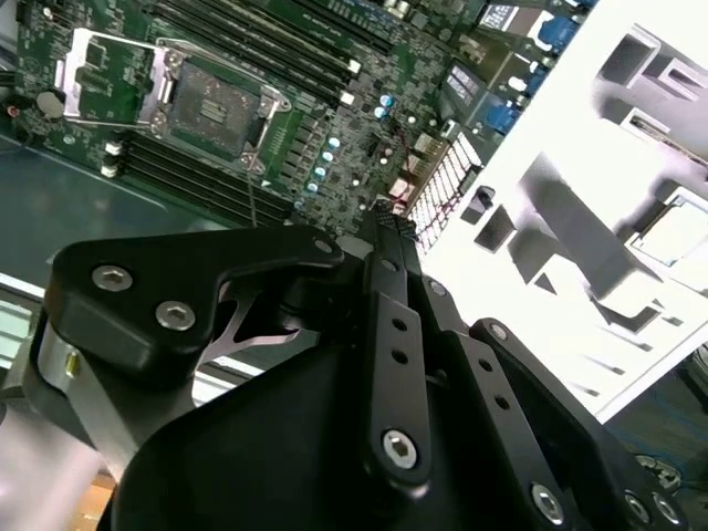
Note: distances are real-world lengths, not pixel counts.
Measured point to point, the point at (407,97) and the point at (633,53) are 150 mm apart.
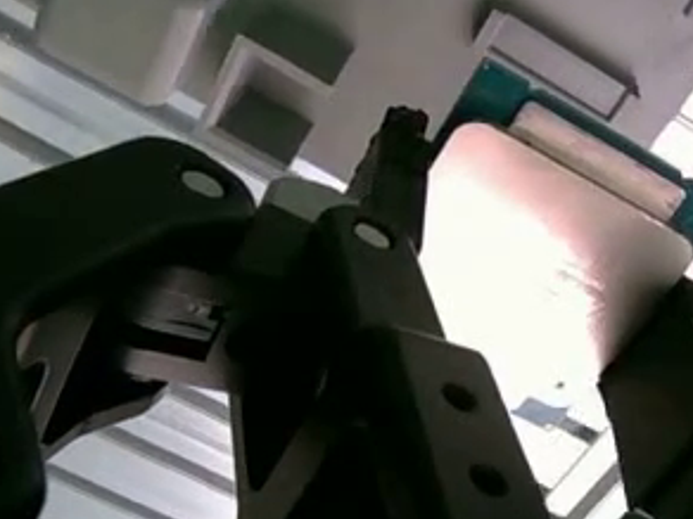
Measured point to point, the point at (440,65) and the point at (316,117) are 49 mm apart.
